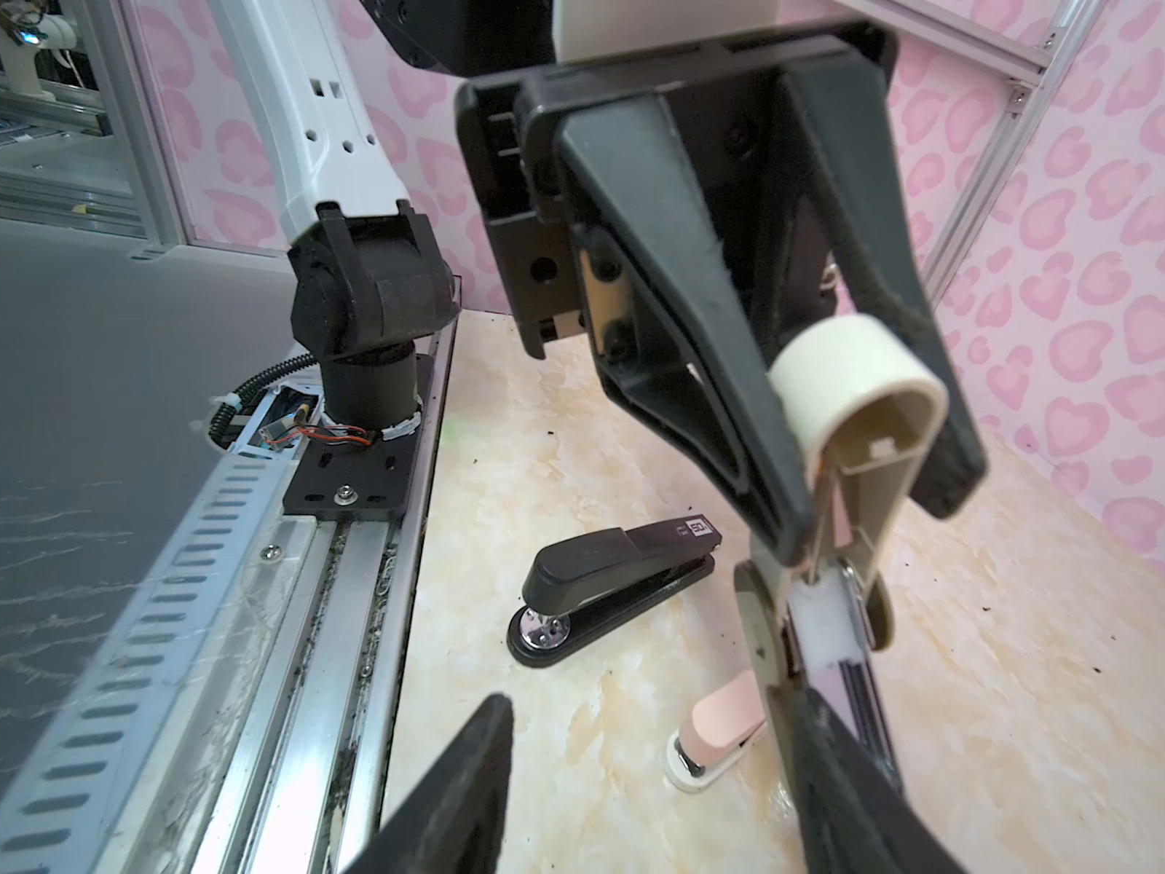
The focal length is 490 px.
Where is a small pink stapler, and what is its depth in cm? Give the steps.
Location: (717, 730)
Endpoints: (691, 711), (740, 748)
Apparent span = √((740 - 691)² + (748 - 711)²) = 61 px
True span ≈ 2.8 cm
Depth = focal length · true span / apparent span = 490 · 2.8 / 61 = 22.5 cm
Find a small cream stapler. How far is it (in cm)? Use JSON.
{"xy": [855, 380], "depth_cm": 6.6}
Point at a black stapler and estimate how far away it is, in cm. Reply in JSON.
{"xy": [611, 584], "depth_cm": 27.8}
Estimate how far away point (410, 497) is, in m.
0.35
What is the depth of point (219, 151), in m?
0.52
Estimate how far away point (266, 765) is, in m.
0.21
